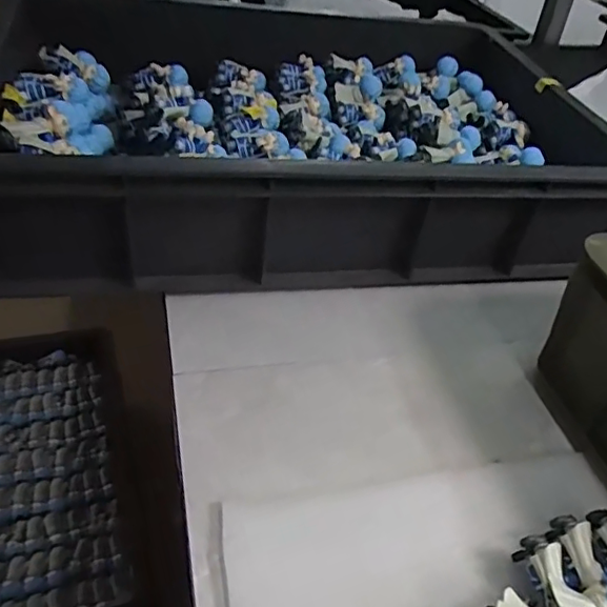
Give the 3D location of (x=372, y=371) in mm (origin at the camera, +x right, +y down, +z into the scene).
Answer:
(55, 54, 456)

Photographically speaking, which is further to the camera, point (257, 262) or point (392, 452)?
point (257, 262)

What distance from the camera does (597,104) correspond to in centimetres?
90.1

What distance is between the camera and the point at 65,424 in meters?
1.061

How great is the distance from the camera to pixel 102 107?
647 mm

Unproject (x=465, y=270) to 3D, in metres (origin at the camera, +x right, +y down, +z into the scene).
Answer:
(0.153, -0.030, 0.546)

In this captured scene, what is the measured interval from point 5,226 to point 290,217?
0.667 feet

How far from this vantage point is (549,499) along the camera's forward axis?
376 millimetres

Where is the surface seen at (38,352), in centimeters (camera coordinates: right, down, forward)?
(-50.7, 9.6, 114.7)

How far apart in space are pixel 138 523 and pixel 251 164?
0.702 meters

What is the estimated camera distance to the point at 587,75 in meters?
0.920

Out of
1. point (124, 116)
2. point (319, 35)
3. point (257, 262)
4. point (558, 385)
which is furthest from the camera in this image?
point (319, 35)

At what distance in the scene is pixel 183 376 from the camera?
430 mm

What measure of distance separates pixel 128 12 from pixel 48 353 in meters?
0.698

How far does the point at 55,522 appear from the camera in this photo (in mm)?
921

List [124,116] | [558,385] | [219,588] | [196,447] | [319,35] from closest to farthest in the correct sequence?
[219,588], [196,447], [558,385], [124,116], [319,35]

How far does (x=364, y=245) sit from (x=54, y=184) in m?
0.242

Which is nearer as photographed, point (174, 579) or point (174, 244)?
point (174, 244)

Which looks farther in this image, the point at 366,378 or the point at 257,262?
the point at 257,262

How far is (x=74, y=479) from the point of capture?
980 millimetres

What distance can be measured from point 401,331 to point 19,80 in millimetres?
382

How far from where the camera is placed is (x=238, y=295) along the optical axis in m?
0.511

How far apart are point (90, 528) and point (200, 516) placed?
26.24 inches
